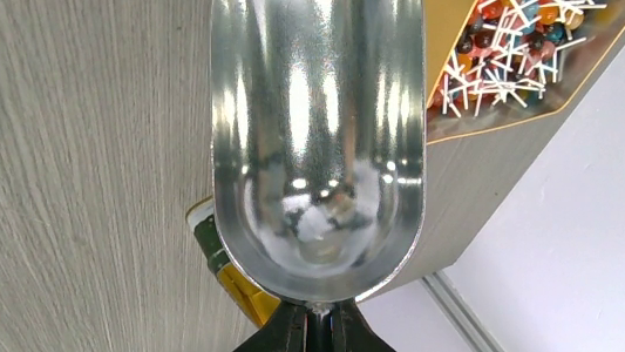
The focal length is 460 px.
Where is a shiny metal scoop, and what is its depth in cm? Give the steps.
Position in the image: (318, 51)
Opposite edges: (212, 129), (423, 129)
Size in pixels = 423 - 212 = 211 px
True size ≈ 5.5 cm
Distance from the camera = focal length · true size / size in pixels = 460 · 5.5 / 211 = 12.0 cm
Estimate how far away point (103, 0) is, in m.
0.195
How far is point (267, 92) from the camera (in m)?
0.113
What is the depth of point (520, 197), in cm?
64.9
